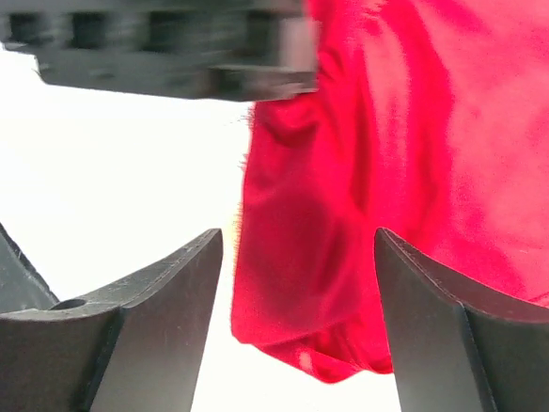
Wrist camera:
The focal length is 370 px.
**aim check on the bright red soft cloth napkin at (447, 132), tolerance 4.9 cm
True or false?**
false

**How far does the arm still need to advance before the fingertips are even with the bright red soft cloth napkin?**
4.4 cm

